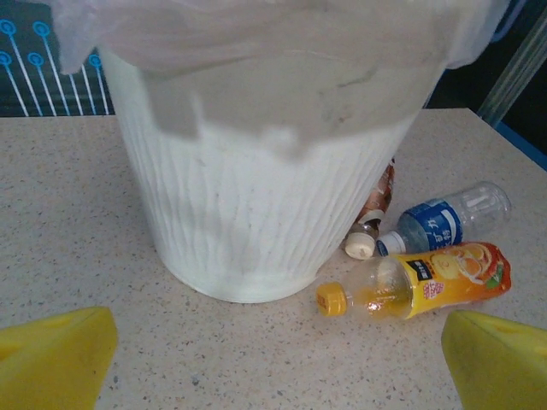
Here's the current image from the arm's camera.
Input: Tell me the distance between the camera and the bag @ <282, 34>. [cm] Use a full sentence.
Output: Looking through the camera, the bag @ <282, 34> is about 13.0 cm away.
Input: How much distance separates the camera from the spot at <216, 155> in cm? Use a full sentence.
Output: The spot at <216, 155> is at a depth of 19.0 cm.
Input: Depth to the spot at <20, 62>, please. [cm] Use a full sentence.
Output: Measured from the camera, the spot at <20, 62> is 44.3 cm away.
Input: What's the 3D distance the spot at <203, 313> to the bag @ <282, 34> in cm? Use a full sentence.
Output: The distance of the spot at <203, 313> from the bag @ <282, 34> is about 26.6 cm.
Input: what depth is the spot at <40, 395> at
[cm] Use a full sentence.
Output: The z-distance from the camera to the spot at <40, 395> is 6.6 cm.
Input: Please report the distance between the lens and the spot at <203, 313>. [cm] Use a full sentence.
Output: The spot at <203, 313> appears at a camera distance of 32.1 cm.
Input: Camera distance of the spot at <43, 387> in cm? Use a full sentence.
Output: The estimated depth of the spot at <43, 387> from the camera is 6.7 cm.
